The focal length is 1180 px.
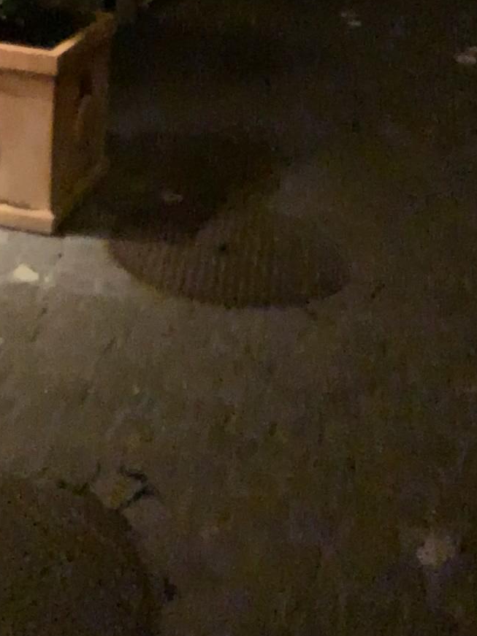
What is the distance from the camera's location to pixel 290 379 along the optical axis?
9.18 feet

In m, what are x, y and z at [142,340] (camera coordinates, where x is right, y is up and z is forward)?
(-0.24, -0.06, 2.91)

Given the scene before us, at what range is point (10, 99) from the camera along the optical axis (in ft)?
10.8

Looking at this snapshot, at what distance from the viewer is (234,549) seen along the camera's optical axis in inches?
88.0

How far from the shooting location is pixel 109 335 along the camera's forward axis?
292 centimetres

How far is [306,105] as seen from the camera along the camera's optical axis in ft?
15.7

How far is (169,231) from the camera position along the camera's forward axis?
3525 mm

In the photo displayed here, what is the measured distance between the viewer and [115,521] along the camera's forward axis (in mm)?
2278

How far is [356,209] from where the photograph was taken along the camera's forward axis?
3801mm

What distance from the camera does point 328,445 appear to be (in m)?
2.56
